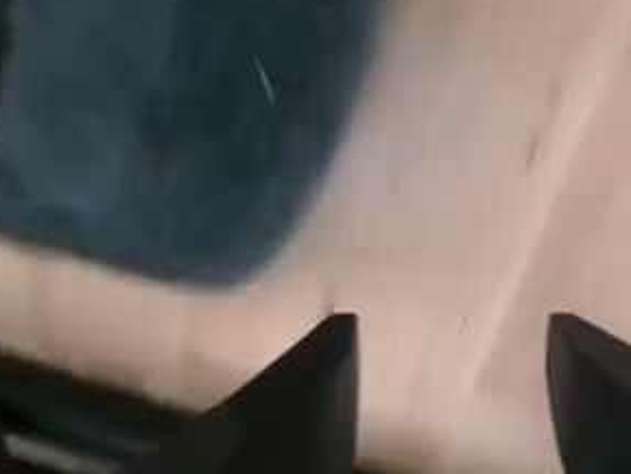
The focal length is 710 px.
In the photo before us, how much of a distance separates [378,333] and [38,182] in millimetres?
110

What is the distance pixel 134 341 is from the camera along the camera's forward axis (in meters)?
0.254

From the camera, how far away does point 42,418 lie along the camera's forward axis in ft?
0.841

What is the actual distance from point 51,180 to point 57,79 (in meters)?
0.031

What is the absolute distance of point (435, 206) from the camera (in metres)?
0.202

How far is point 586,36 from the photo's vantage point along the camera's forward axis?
6.63 inches

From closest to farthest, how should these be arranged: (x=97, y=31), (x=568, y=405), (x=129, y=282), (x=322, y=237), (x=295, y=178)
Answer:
(x=568, y=405), (x=97, y=31), (x=295, y=178), (x=322, y=237), (x=129, y=282)

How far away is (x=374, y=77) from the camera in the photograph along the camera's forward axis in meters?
0.186

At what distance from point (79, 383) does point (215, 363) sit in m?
0.051

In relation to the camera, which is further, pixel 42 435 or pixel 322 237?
pixel 42 435

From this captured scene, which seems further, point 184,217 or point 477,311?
point 477,311

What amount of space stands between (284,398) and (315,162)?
11.2 cm

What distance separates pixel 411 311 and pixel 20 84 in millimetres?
126

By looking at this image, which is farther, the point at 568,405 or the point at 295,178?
the point at 295,178

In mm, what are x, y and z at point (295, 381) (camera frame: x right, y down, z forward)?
(-2, 16, 81)

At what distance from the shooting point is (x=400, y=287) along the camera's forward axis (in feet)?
0.720

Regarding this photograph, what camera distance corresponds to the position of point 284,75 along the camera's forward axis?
16.7cm

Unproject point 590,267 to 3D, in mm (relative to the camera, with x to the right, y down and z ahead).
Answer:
(81, 9, 201)

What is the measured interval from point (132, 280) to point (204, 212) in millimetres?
61

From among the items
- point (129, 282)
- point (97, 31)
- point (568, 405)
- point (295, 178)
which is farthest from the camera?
point (129, 282)

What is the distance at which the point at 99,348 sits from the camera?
259 millimetres

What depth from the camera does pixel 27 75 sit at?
6.52 inches

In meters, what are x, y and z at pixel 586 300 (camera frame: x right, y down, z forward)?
(0.082, 0.019, 0.207)
